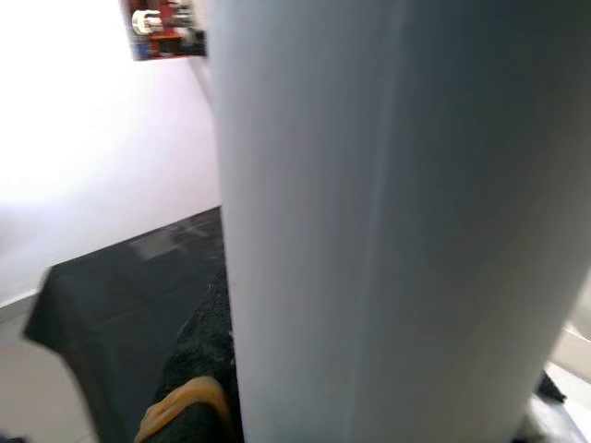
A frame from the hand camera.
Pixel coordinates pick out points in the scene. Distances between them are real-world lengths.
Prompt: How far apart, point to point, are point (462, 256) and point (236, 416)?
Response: Estimated: 1.7 in.

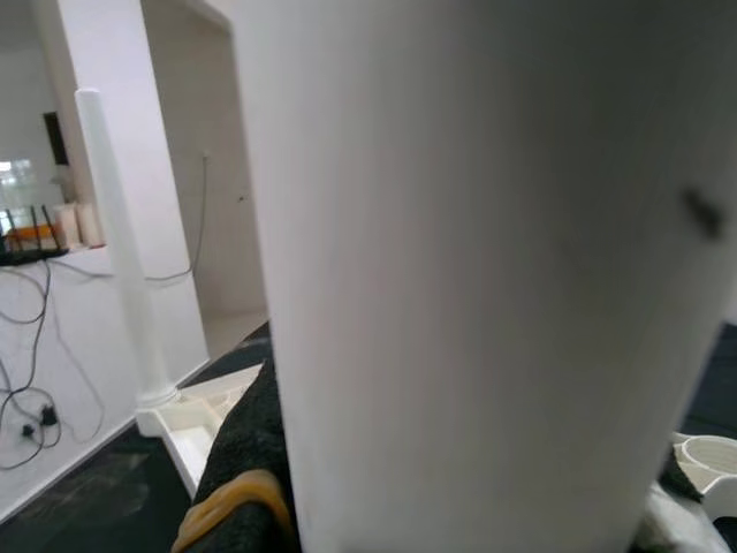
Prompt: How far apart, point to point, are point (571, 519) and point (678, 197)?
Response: Estimated: 1.7 in.

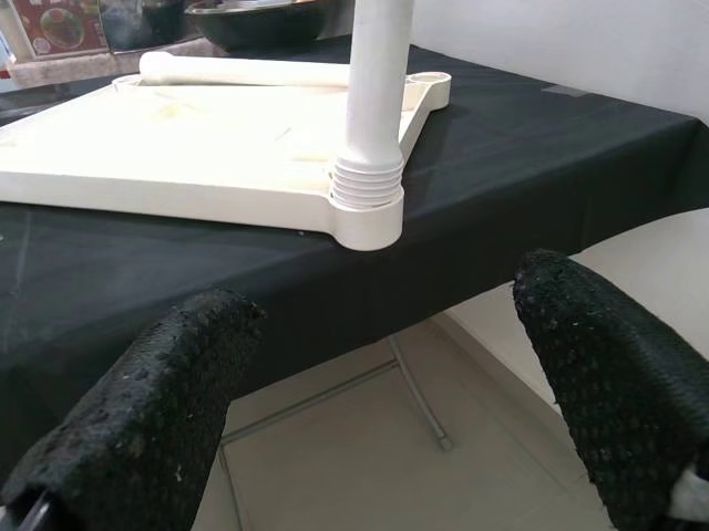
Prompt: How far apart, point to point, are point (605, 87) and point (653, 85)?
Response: Estimated: 2.4 in.

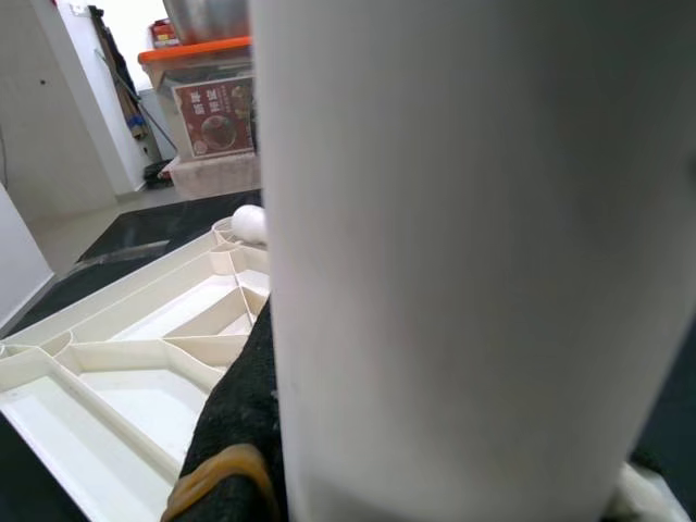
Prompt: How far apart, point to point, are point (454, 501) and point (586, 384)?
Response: Estimated: 0.9 in.

